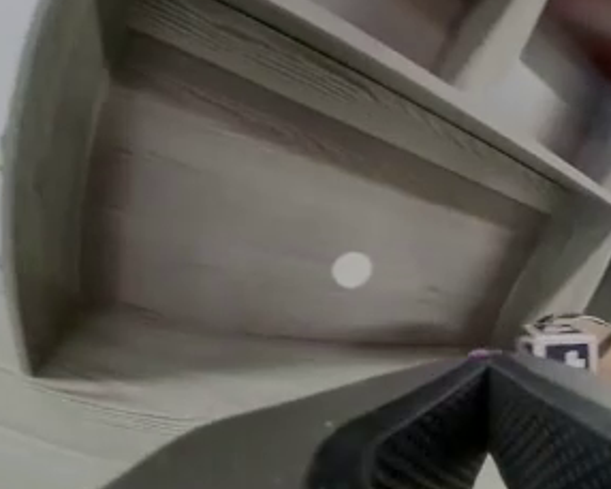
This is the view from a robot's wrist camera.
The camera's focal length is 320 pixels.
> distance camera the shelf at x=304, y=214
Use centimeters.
37.3 centimeters
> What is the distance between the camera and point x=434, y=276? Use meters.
0.440 meters
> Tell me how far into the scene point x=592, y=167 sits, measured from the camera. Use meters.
0.347 meters
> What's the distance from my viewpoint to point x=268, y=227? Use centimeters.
37.4 centimeters
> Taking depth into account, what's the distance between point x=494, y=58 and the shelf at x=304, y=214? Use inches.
10.0 inches
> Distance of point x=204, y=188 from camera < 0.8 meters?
Yes
